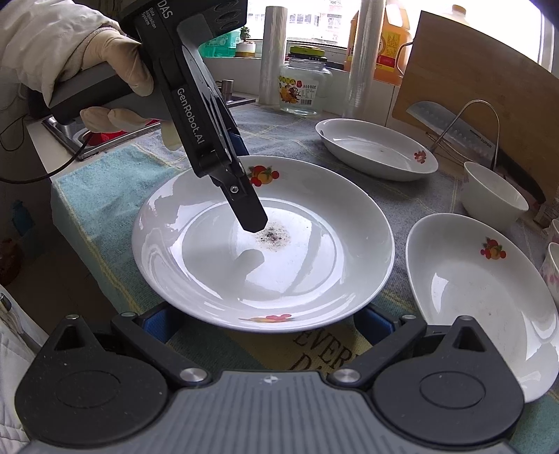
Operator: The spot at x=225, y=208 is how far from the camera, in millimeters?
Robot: roughly 192 mm
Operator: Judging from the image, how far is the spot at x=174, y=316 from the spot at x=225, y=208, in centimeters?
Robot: roughly 9.9 cm
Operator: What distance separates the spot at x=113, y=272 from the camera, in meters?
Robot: roughly 0.163 m
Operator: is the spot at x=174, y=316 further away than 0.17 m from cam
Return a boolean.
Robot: false
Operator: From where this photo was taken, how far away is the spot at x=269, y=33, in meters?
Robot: roughly 0.441 m
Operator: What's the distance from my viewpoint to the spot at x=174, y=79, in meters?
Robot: roughly 0.114 m
